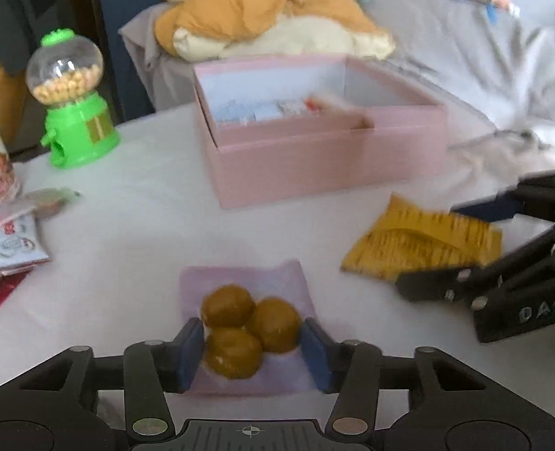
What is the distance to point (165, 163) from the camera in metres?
0.30

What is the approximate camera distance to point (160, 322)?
17.2 centimetres

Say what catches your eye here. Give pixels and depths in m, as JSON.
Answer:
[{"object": "green gumball dispenser", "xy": [72, 101], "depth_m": 0.289}]

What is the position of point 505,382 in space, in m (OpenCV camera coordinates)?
(0.126, 0.081, 0.138)

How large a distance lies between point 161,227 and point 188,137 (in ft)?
0.49

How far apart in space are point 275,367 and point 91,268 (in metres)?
0.14

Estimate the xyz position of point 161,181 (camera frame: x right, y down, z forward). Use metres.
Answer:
(-0.100, -0.039, 0.281)

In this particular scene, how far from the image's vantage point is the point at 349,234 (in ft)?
0.75

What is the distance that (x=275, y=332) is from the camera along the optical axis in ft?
0.46

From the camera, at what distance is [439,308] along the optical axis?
0.18m

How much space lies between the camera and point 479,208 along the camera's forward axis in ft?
0.68

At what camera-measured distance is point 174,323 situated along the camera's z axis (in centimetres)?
17.2

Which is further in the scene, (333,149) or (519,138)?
(519,138)

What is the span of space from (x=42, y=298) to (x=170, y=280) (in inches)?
3.61

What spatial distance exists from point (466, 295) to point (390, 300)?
5.1 centimetres

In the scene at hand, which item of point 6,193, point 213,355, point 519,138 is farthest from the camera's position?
point 519,138

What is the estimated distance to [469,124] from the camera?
2.080ft

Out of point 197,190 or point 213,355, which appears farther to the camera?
point 197,190
